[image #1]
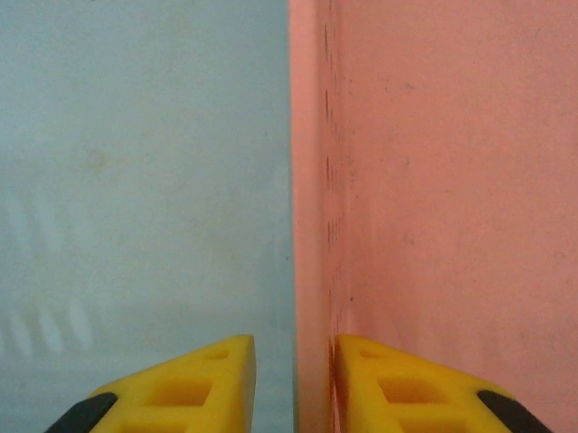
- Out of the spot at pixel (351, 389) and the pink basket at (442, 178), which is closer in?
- the spot at pixel (351, 389)
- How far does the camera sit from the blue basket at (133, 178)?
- 0.164 m
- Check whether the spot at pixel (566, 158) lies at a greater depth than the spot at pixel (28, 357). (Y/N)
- N
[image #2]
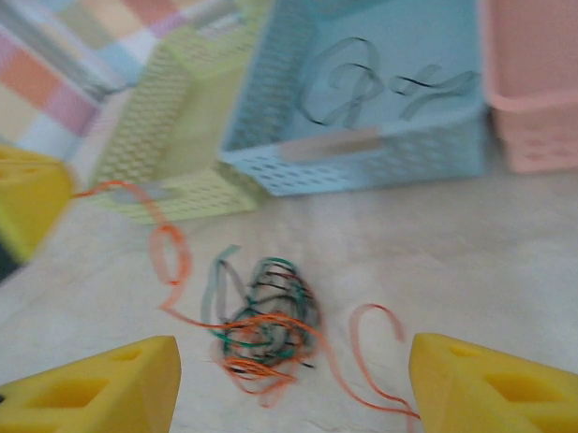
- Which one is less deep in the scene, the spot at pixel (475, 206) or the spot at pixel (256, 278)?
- the spot at pixel (475, 206)
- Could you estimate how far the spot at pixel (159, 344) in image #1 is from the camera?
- 0.164 m
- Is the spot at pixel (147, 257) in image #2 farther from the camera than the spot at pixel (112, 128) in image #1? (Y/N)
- Y
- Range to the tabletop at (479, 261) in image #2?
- 0.250 m
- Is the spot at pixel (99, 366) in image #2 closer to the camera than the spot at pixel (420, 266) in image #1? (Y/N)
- Y
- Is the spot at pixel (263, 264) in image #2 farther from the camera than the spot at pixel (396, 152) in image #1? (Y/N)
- Y
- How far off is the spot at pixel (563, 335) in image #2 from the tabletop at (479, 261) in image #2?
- 0.062 m
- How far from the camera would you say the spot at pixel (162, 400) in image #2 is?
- 0.084 m
